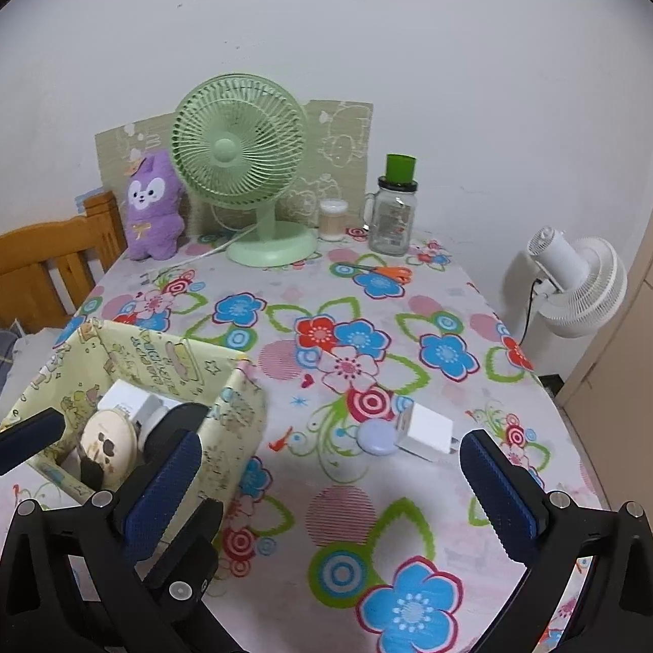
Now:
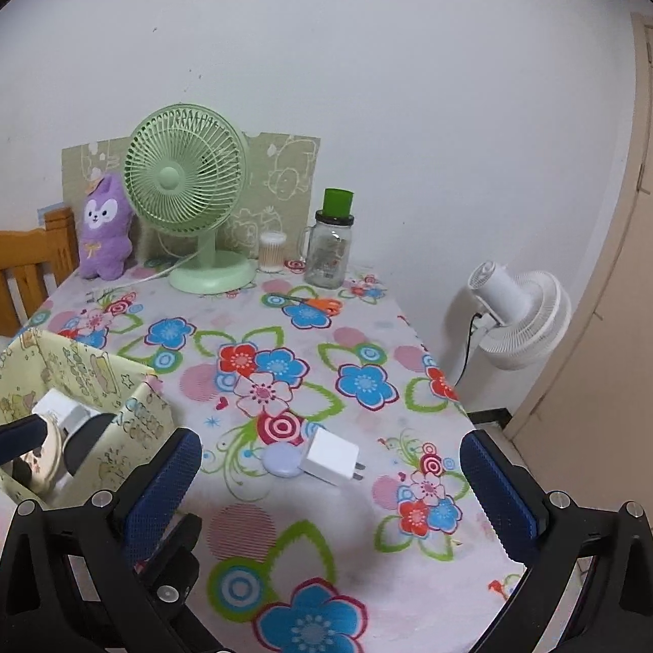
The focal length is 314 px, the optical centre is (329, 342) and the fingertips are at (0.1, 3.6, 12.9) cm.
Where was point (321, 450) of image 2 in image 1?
[415, 424]
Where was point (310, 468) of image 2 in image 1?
[405, 444]
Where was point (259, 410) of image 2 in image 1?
[347, 386]
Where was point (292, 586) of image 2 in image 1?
[394, 567]
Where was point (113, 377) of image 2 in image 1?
[194, 365]
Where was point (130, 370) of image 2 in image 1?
[216, 355]
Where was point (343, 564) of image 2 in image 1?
[441, 541]
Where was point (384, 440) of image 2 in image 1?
[471, 412]
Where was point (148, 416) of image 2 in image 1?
[241, 404]
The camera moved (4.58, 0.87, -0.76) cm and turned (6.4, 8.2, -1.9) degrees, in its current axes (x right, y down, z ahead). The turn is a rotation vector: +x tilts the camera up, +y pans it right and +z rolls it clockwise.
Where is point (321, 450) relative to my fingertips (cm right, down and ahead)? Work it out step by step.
Match in image 1: (415, 424)
Lens distortion: too large to triangulate
Estimated depth ≈ 26.5 cm
Right of the camera ≈ -0.7 cm
Down from the camera ≈ 9.5 cm
Offset = (right, down, depth) − fingertips = (-0.7, 9.5, 26.5) − (0.1, 3.6, 12.9) = (-0.8, 5.9, 13.6) cm
Would the fingertips close on that exact spot? no
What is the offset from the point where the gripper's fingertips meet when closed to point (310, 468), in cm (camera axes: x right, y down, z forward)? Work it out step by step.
Match in image 1: (405, 444)
Lens distortion: too large to triangulate
Estimated depth ≈ 26.3 cm
Right of the camera ≈ -1.7 cm
Down from the camera ≈ 11.2 cm
Offset = (right, down, depth) − fingertips = (-1.7, 11.2, 26.3) − (0.1, 3.6, 12.9) = (-1.8, 7.6, 13.4) cm
Would the fingertips close on that exact spot? no
